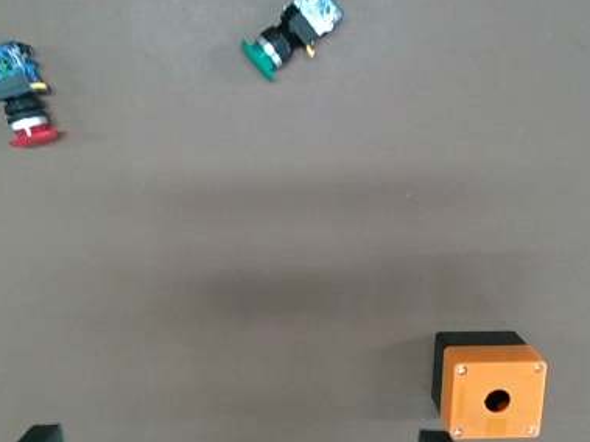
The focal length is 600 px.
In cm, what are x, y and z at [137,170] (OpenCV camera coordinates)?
(-13.4, -4.3, 51.1)

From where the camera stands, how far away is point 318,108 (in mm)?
504

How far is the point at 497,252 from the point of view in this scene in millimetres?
539

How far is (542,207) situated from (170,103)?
13.12 inches

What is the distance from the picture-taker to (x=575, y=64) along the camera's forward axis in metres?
0.502

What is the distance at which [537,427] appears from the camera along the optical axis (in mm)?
518

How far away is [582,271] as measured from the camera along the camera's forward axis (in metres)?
0.545

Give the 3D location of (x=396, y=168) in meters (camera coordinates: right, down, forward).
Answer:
(0.086, -0.045, 0.518)

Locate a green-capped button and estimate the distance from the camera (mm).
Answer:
[290,31], 468 mm

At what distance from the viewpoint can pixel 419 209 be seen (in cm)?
52.7

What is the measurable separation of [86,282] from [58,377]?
99mm

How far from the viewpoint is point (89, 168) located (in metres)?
0.510

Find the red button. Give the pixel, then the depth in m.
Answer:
[21, 94], 0.467 m

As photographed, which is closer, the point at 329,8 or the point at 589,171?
the point at 329,8

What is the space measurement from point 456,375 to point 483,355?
0.100 ft

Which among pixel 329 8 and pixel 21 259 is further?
pixel 21 259

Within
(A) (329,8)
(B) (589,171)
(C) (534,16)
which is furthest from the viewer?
(B) (589,171)

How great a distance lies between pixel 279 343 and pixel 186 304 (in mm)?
92

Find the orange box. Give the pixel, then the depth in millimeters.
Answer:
(491, 383), 503 millimeters

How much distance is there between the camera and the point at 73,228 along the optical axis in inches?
20.52
